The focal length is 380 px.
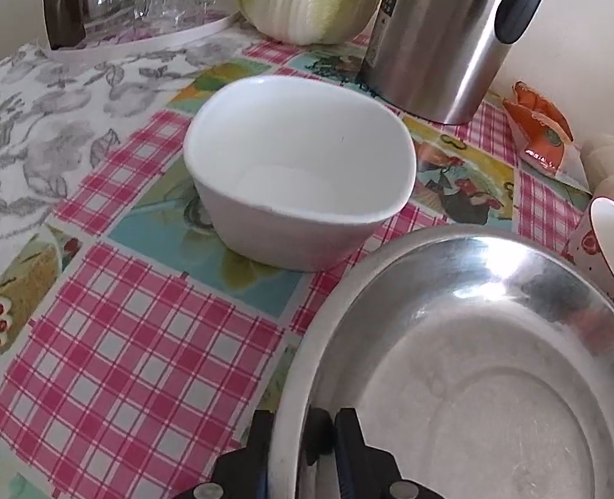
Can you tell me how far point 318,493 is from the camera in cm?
10.3

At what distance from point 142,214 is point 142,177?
0.111 ft

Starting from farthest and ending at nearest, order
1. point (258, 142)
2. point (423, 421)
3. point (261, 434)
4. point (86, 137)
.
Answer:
point (86, 137), point (258, 142), point (423, 421), point (261, 434)

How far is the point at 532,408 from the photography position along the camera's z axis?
0.145 meters

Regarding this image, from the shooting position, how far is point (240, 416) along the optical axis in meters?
0.155

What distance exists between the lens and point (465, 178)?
0.283 metres

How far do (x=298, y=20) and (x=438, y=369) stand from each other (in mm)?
338

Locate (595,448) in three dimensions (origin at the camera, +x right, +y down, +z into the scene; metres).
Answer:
(0.157, 0.096, 0.136)

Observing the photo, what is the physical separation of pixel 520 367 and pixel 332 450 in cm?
10.9

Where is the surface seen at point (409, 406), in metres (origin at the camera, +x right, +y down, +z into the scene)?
(0.041, 0.061, 0.136)

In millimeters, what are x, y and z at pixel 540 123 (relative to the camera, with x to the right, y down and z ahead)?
(226, -136, 307)

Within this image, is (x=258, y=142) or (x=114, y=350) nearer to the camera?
(x=114, y=350)

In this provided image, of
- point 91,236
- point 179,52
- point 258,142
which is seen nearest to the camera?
point 91,236

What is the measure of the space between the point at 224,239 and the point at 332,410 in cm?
10.9

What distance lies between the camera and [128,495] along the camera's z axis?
123 mm

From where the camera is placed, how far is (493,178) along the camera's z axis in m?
0.294

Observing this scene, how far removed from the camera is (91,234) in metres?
0.198

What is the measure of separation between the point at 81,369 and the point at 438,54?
0.345m

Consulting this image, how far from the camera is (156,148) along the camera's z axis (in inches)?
9.72

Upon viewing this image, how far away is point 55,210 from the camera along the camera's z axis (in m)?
0.205

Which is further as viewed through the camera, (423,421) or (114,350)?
(114,350)

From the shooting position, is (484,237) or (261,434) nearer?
(261,434)

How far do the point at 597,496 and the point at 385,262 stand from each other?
0.557 ft
